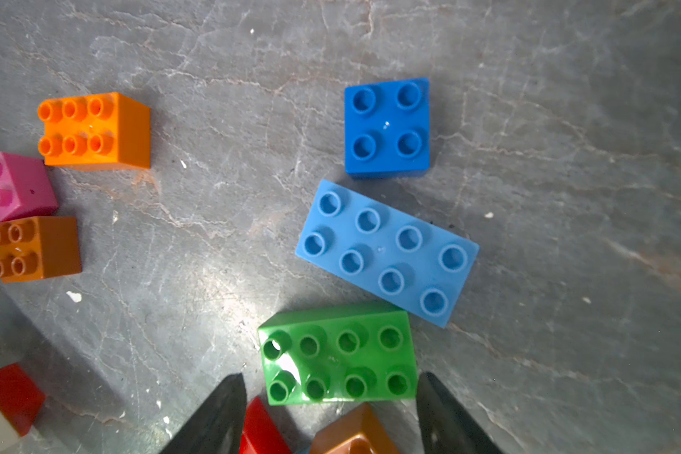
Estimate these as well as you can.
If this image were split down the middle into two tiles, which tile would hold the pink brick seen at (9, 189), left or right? Left.
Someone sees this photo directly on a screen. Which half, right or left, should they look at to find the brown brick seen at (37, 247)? Left.
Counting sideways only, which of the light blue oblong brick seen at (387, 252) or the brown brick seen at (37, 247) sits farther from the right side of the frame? The brown brick.
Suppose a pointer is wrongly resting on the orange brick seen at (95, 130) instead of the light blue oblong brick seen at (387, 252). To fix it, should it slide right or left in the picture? Right.
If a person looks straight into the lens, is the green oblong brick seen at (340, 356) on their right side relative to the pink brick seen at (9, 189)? No.
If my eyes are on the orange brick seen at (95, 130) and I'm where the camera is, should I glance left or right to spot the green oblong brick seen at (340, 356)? Right.
